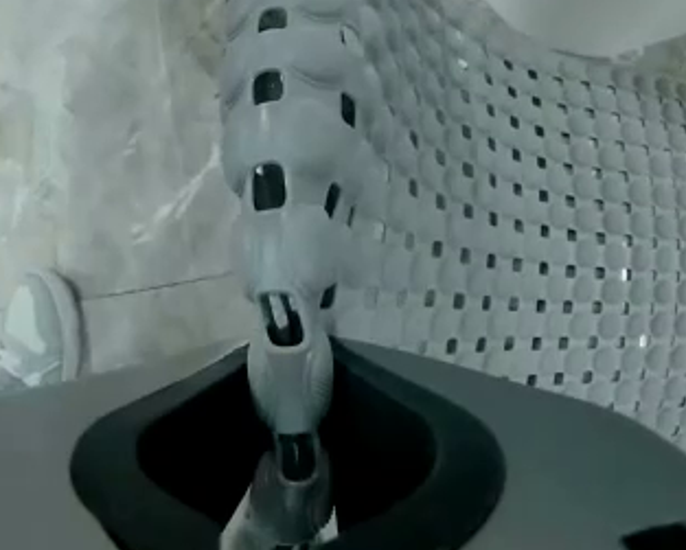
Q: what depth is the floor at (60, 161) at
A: 332 mm.
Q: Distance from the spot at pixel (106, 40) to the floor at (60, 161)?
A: 187 mm.
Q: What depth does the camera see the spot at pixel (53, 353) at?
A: 320 mm.
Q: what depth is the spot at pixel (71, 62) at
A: 330 mm.
